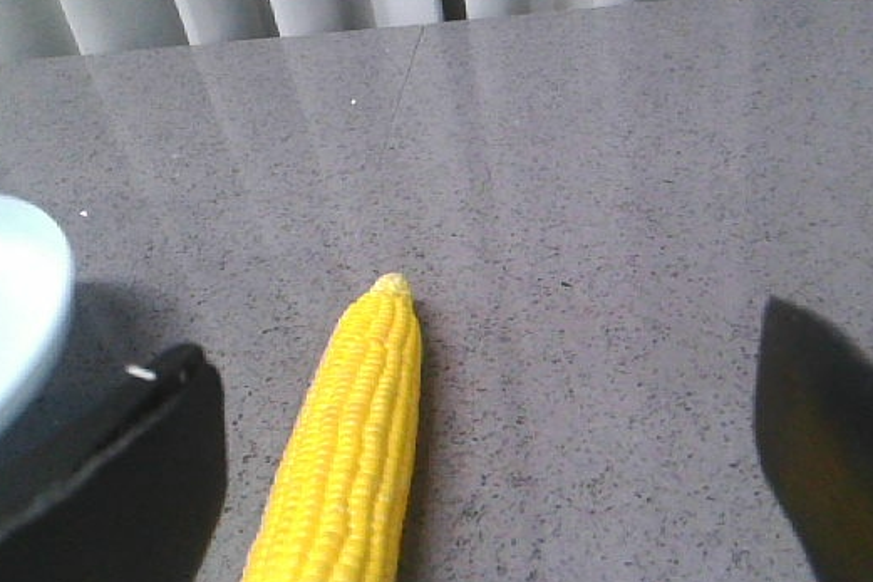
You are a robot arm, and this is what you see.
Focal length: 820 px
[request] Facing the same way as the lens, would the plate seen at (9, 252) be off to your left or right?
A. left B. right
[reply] A.
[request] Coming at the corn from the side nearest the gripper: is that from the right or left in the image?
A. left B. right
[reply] B.
